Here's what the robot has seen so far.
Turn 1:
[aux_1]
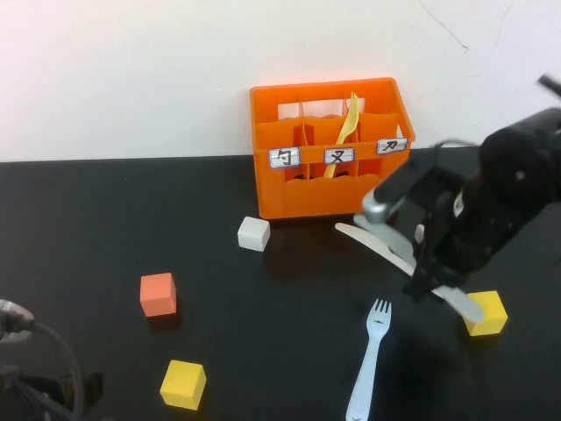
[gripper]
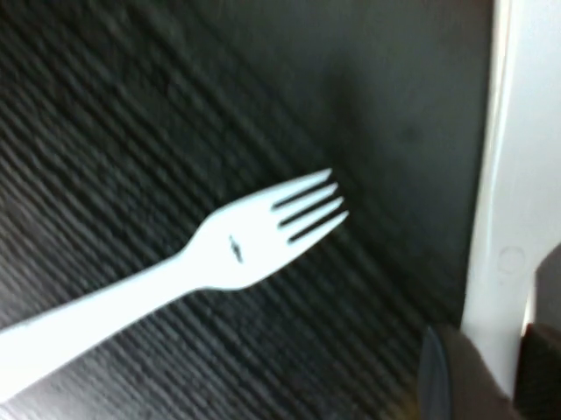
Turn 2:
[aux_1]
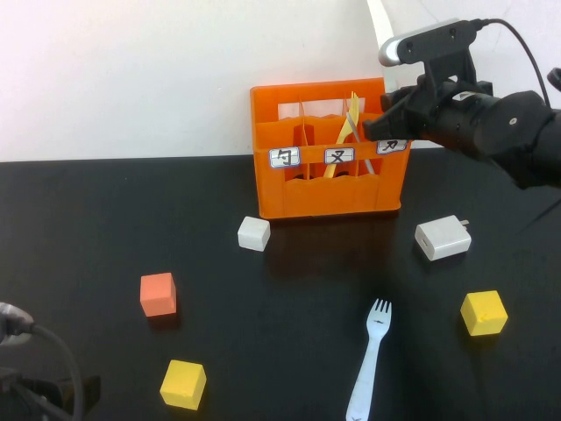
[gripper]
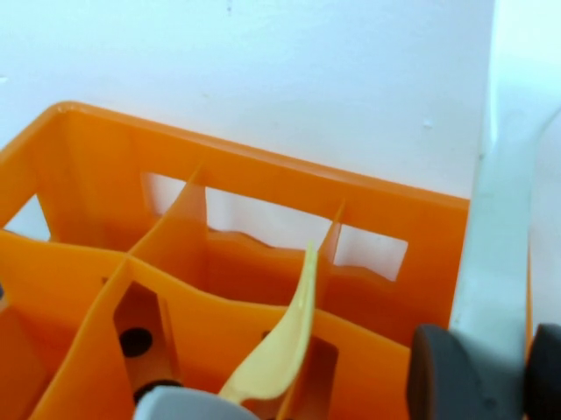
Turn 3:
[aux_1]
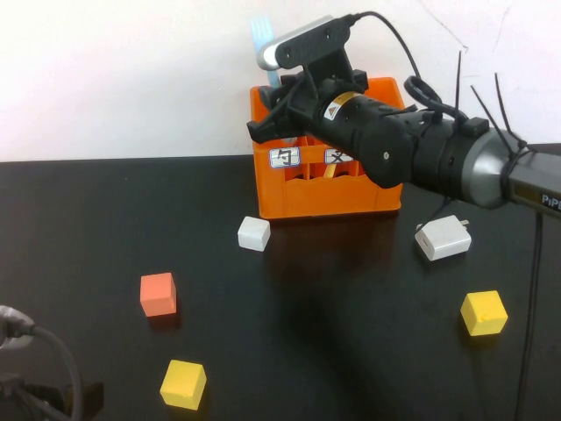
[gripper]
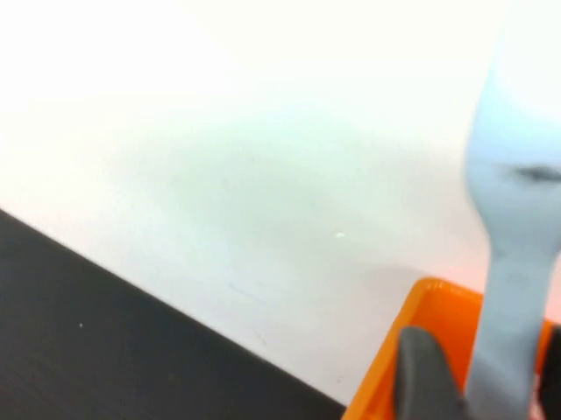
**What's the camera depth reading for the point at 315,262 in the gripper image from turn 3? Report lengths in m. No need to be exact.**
About 0.27 m.

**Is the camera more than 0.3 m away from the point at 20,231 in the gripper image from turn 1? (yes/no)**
no

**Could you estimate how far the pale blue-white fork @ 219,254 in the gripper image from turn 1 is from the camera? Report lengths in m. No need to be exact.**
The camera is 0.18 m from the pale blue-white fork @ 219,254 in the gripper image from turn 1.

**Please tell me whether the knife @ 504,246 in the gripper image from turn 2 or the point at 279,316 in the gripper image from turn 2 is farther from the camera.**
The point at 279,316 in the gripper image from turn 2.

